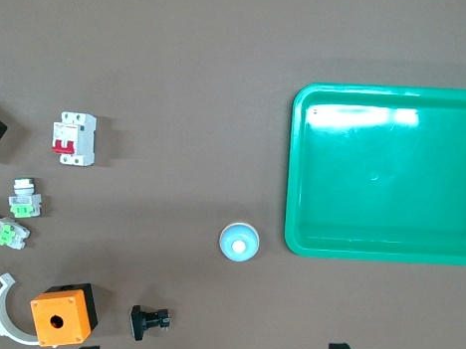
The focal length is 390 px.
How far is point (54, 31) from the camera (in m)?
0.596
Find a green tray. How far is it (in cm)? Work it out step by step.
Pixel: (400, 170)
Edge pixels: (397, 261), (406, 87)
Size in pixels = √((406 − 397)² + (261 − 87)²) = 174 px
Real size ≈ 26.5 cm
Depth = focal length × real size ÷ size in pixels = 390 × 26.5 ÷ 174 = 59.4 cm
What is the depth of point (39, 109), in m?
0.618
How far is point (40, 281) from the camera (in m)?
0.666
